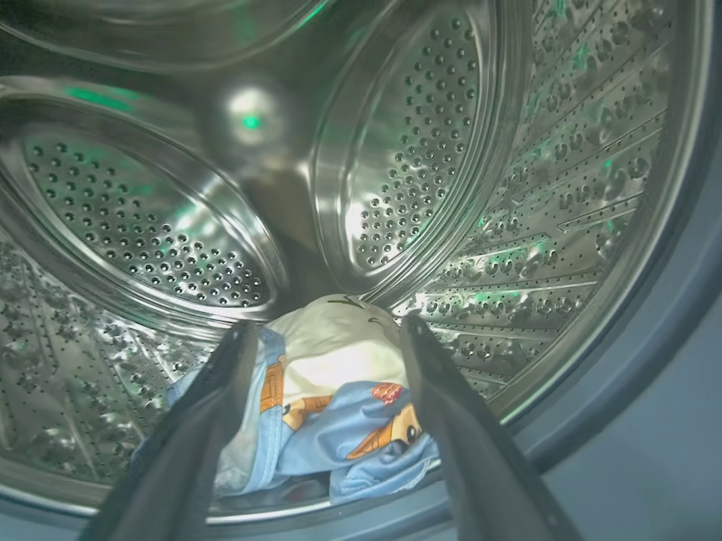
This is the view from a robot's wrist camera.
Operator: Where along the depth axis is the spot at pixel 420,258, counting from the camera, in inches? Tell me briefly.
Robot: Roughly 15.5 in from the viewpoint.
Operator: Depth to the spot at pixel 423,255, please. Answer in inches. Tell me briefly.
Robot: The depth is 15.5 in.
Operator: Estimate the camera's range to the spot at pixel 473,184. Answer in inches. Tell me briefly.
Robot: Somewhere near 14.0 in.
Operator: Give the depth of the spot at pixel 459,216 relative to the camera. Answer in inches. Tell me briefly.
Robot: I'd estimate 14.5 in.
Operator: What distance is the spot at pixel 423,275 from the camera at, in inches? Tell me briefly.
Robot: I'd say 15.5 in.
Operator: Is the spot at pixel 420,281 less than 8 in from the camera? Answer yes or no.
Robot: No
